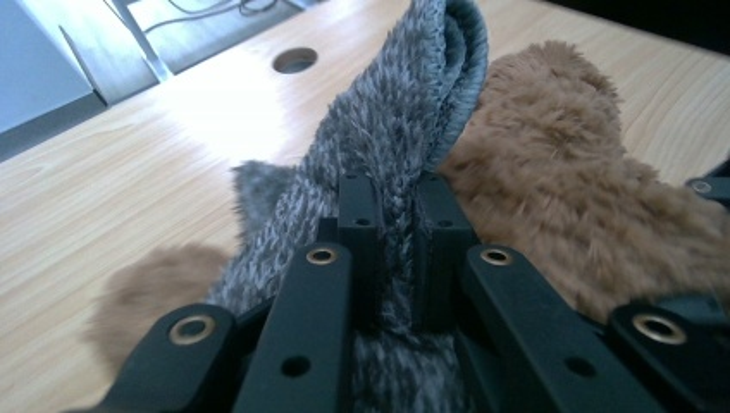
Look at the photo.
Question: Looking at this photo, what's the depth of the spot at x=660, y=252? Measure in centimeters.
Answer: About 12.4 cm.

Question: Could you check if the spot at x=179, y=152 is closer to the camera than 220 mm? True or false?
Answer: False.

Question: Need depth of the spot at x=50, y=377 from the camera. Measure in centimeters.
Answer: About 22.2 cm.

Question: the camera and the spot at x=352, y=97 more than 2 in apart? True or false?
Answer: True.

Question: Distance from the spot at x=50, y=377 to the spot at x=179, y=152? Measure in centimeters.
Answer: About 18.8 cm.

